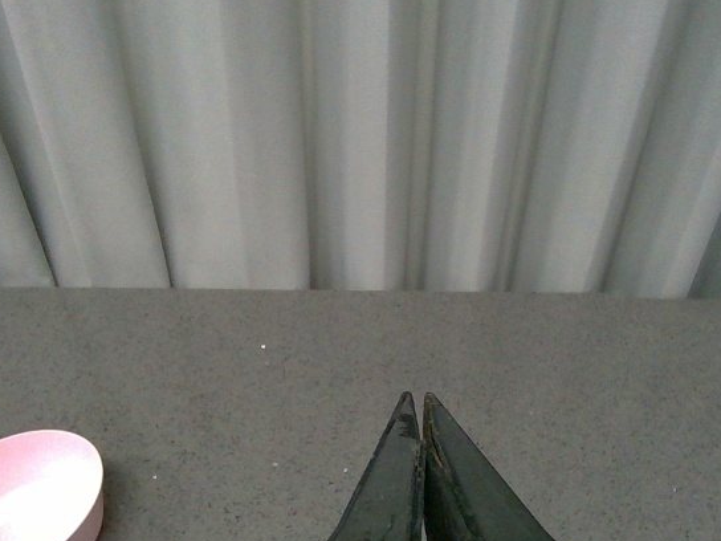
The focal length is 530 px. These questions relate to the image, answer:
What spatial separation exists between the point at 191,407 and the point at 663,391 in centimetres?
45.4

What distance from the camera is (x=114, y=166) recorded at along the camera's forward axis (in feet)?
1.88

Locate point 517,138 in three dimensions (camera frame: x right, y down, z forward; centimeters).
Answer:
(17.6, -14.8, 59.5)

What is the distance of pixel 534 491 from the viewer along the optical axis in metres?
0.41

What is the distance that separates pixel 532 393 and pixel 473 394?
0.06m

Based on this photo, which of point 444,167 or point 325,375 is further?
point 444,167

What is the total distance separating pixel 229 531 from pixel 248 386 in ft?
0.51

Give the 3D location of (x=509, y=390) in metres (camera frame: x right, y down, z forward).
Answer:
(0.144, 0.116, 0.506)

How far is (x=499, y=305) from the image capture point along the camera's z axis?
63.8cm

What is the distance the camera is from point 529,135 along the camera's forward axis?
2.001 ft

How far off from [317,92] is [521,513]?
55.3cm

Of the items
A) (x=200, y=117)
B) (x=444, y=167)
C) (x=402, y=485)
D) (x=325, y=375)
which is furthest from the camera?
(x=444, y=167)

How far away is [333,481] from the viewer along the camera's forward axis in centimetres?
41.4

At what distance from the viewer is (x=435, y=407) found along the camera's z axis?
0.09 m

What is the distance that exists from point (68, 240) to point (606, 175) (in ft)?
2.08

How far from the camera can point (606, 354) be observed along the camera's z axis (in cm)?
55.5

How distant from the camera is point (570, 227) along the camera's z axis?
0.64 meters

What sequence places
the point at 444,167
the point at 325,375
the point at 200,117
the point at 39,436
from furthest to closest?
the point at 444,167 → the point at 200,117 → the point at 325,375 → the point at 39,436

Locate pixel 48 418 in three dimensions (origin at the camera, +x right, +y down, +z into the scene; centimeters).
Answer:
(-28.5, 13.5, 47.4)

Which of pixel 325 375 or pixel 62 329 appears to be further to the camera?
pixel 62 329

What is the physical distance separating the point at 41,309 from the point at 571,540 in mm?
604

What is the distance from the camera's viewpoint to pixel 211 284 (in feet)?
2.20

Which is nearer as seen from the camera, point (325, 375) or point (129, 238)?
point (325, 375)
